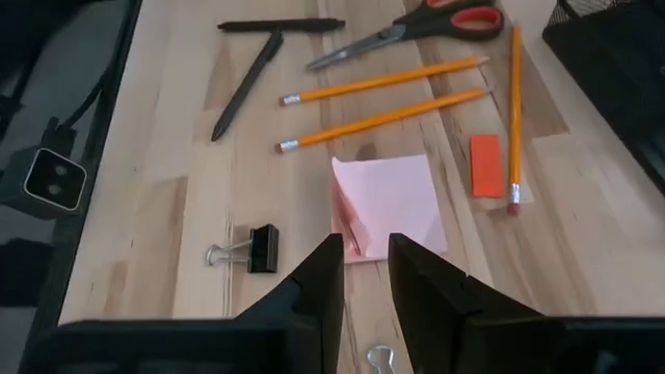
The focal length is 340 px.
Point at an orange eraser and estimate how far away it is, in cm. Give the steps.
Position in the image: (485, 164)
Edges: (471, 166), (501, 165)
Span in pixels = sqrt((501 - 471)**2 + (166 - 165)**2) = 30 px
Physical span ~ 2.1 cm
Distance from the camera = focal length * physical span / span in pixels = 340 * 2.1 / 30 = 23.8 cm
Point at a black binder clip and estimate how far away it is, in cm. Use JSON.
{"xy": [260, 249], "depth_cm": 24.1}
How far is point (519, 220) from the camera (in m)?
0.226
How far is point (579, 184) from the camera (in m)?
0.230
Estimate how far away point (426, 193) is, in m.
0.243
